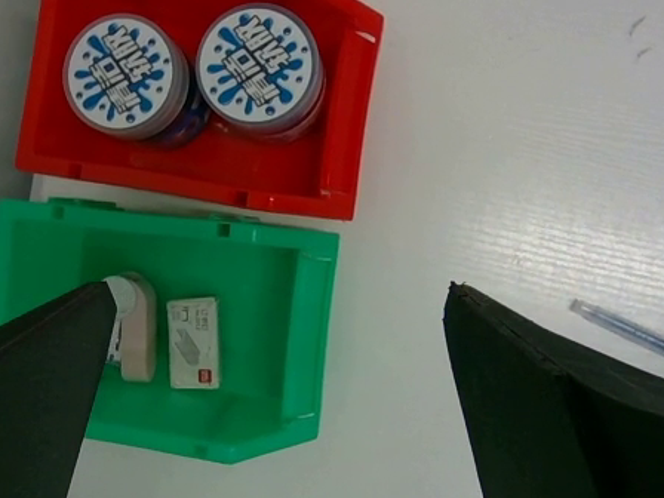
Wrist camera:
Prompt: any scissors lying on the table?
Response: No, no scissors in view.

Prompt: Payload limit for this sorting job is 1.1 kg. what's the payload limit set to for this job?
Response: The payload limit is 1.1 kg.

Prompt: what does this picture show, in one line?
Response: A top-down wrist-camera view of two colored plastic bins with small items in them on a light table, with dark gripper fingers at the edges.

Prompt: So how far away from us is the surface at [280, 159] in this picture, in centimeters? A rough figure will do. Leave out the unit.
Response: 36

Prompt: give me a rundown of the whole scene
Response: A red bin and a green bin sit next to each other on a pale tabletop. The red one holds two round containers with blue-splash printed lids, and the green one holds a small white box and a pale rounded item. A slim pen-like object lies at the right, and dark gripper fingers come in from the lower left and lower right.

